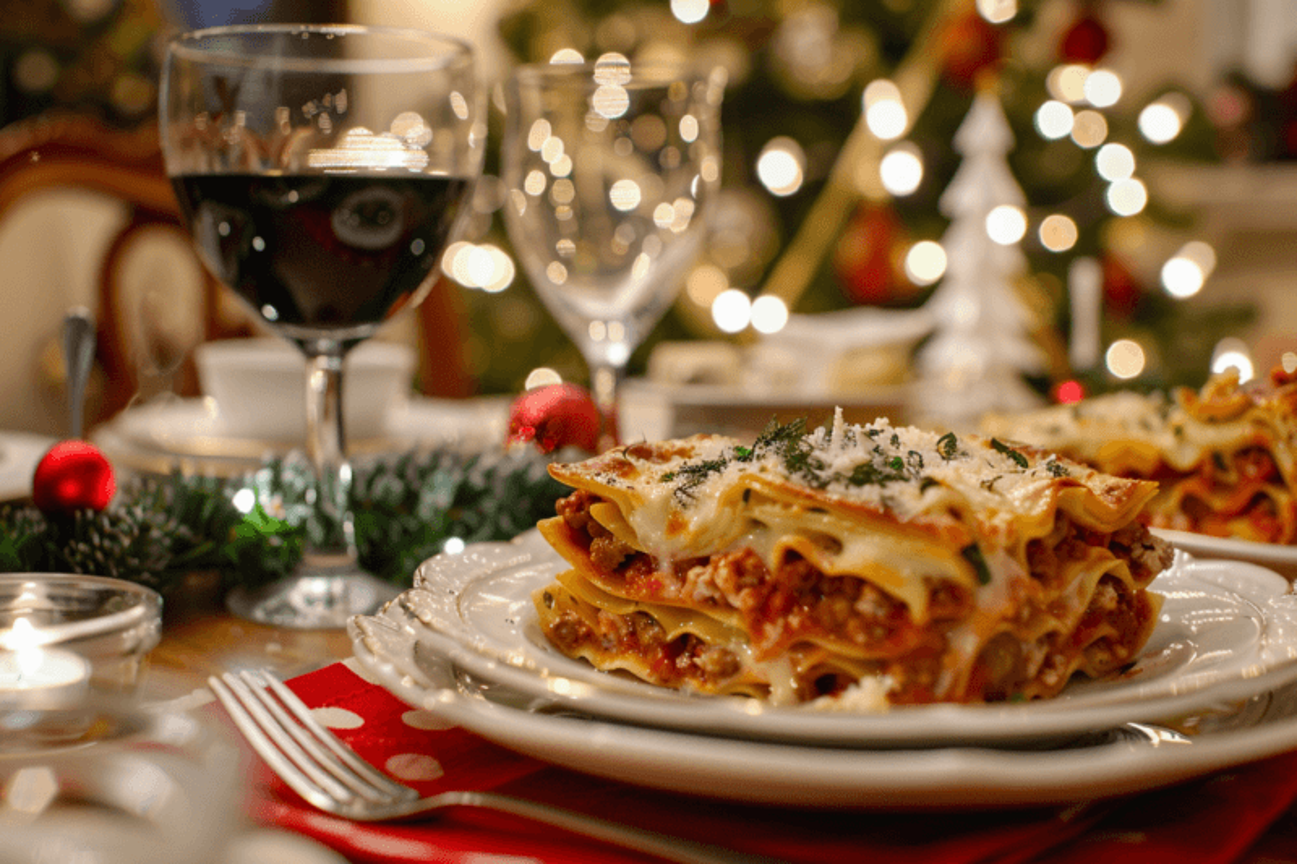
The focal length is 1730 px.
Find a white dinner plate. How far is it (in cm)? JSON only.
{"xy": [240, 454], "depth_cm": 80.3}
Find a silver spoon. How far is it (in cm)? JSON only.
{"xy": [78, 362], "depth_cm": 74.5}
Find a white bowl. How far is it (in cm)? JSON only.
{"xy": [281, 386], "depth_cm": 81.4}
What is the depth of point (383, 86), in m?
0.665
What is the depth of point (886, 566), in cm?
52.9
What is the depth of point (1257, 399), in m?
0.774
